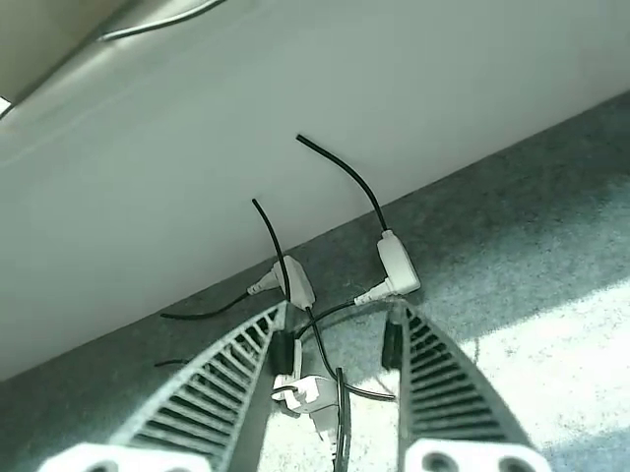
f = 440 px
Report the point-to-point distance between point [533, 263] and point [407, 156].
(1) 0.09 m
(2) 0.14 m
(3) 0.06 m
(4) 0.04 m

(2)

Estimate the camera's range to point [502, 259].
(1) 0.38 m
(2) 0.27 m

(1)

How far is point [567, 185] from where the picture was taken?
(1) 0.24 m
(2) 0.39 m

(2)

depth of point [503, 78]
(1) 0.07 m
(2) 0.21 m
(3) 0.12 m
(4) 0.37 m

(4)

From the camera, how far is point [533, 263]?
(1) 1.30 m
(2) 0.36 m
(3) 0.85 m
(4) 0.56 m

(2)

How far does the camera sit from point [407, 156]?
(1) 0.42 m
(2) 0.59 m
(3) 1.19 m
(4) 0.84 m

(1)

